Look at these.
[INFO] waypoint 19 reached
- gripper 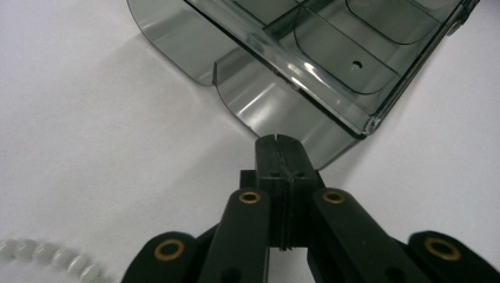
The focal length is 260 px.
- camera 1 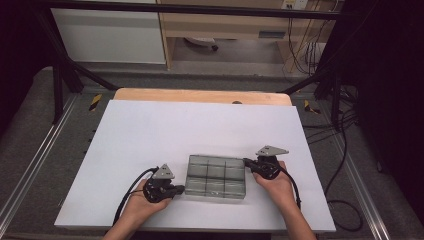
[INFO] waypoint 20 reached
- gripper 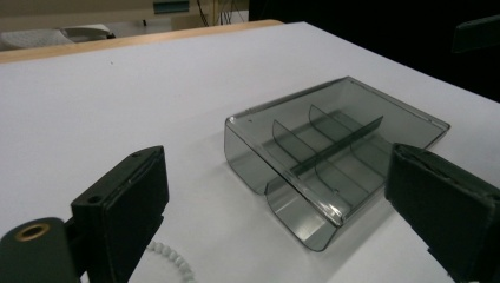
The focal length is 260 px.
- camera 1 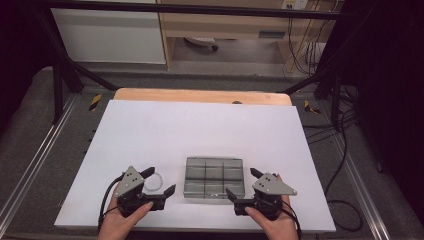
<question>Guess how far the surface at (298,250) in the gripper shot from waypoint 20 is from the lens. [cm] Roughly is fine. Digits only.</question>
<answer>19</answer>
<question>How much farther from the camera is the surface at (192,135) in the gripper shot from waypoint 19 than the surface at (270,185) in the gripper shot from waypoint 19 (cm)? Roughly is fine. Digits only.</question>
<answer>4</answer>
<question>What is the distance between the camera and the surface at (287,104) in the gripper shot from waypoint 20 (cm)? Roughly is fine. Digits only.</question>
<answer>26</answer>
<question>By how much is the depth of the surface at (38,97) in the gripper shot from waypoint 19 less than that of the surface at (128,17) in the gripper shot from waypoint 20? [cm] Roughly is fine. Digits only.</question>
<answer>121</answer>
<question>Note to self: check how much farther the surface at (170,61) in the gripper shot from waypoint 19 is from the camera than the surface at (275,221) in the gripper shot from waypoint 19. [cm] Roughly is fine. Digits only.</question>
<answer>6</answer>
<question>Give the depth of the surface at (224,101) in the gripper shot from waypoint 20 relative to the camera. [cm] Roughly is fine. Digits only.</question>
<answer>33</answer>
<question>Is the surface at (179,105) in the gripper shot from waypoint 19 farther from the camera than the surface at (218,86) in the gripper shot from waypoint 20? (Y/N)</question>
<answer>N.</answer>
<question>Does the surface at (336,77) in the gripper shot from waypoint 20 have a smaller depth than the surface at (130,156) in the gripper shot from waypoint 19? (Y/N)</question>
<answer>N.</answer>
